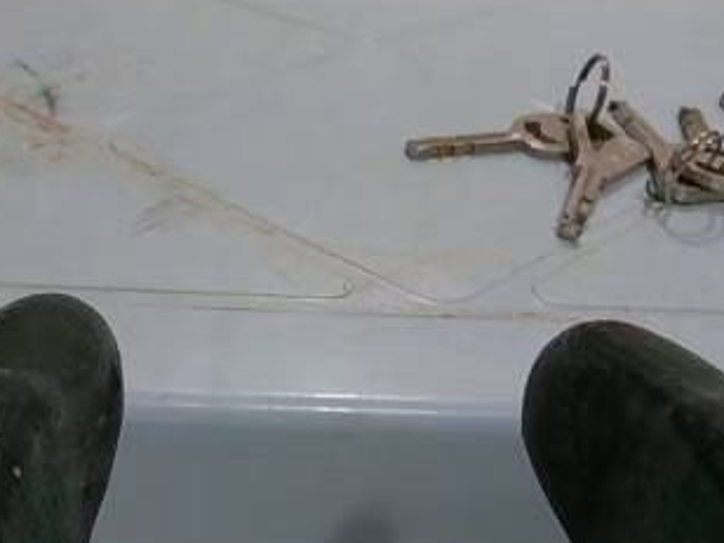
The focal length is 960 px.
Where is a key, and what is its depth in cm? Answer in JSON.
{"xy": [539, 132], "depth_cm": 26.5}
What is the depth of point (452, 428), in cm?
17.5
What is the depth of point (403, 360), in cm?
18.5
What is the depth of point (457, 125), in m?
0.272
